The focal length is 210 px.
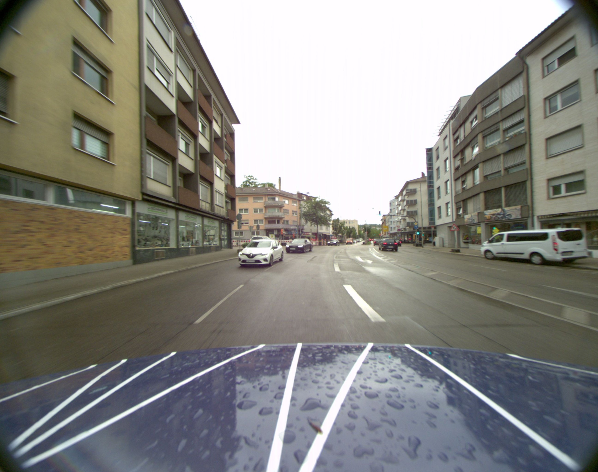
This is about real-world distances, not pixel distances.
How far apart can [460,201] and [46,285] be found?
3351 centimetres

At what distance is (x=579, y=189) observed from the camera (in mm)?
13727

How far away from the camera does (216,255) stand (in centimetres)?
1795

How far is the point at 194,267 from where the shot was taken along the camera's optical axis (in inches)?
430

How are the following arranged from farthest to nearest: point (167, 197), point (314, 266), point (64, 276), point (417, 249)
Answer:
point (417, 249), point (167, 197), point (314, 266), point (64, 276)

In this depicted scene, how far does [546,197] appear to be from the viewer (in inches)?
593

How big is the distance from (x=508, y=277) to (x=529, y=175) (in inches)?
541

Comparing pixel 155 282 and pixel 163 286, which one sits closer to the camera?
pixel 163 286

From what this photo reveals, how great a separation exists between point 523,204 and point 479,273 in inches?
542

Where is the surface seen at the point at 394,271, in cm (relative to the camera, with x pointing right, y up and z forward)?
(438, -153, 981)

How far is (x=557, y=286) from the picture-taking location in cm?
688

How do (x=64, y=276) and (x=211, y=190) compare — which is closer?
(x=64, y=276)

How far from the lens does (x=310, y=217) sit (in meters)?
50.4

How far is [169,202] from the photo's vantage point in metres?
13.3

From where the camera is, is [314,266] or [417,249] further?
[417,249]

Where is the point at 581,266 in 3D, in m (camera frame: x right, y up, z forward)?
(14.92, -1.51, 11.15)

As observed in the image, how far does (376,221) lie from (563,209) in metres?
42.0

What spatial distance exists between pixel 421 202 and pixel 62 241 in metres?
61.1

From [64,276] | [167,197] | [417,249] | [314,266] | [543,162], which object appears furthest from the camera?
[417,249]

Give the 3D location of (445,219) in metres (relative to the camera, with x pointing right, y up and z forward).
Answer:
(20.81, 2.63, 30.14)

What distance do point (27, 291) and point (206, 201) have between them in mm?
13625

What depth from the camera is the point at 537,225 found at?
15.7 meters

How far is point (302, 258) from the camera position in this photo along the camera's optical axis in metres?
16.6
